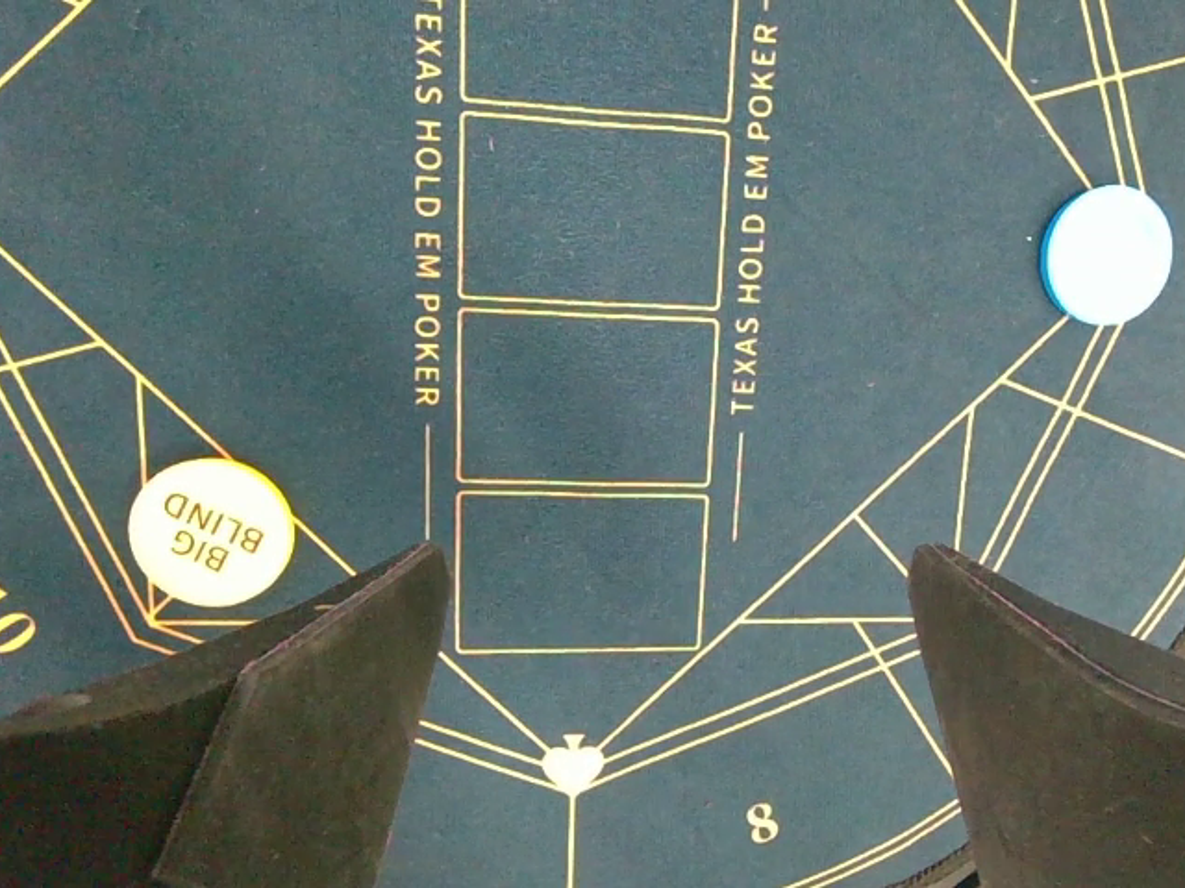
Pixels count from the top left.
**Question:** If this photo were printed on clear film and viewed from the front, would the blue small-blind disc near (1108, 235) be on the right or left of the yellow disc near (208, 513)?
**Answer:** right

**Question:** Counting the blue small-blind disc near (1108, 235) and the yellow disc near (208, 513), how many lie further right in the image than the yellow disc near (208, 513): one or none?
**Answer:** one

